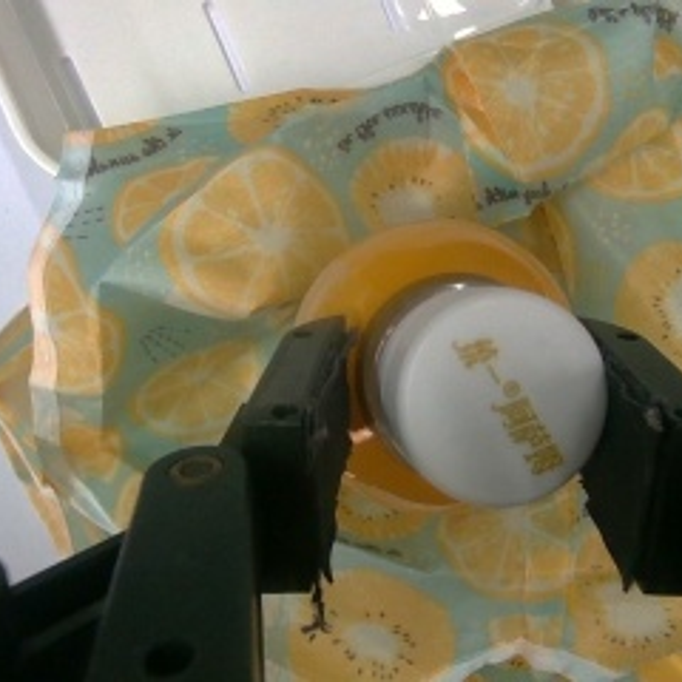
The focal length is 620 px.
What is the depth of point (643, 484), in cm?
7.7
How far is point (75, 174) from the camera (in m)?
0.166
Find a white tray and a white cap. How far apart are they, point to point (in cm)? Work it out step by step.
White tray: at (95, 63), depth ≈ 22.4 cm
White cap: at (493, 379), depth ≈ 8.5 cm
Offset in the image plane ≈ 16.3 cm
Depth offset = 22.4 - 8.5 = 13.9 cm
Straight-line distance = √(offset in the image plane² + depth offset²) = √(16.3² + 13.9²) = 21.4 cm
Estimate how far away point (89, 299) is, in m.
0.158
